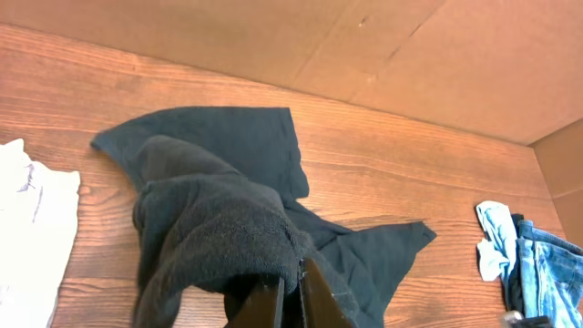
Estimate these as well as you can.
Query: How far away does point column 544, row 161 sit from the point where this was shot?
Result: About 0.874 m
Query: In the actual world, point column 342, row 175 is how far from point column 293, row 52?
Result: About 0.257 m
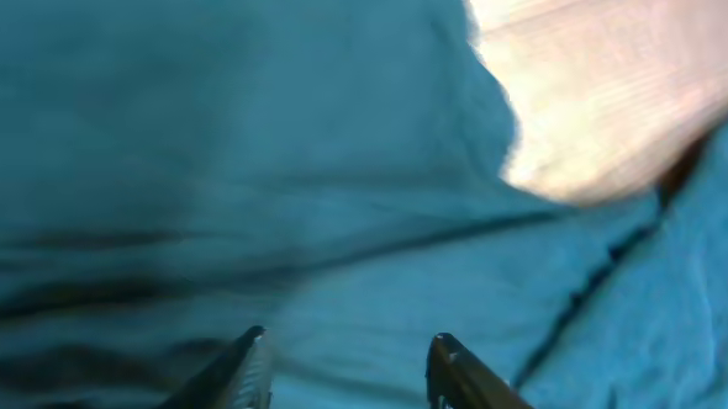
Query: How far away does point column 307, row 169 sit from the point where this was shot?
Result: About 0.210 m
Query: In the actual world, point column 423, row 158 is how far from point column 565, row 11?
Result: About 0.137 m
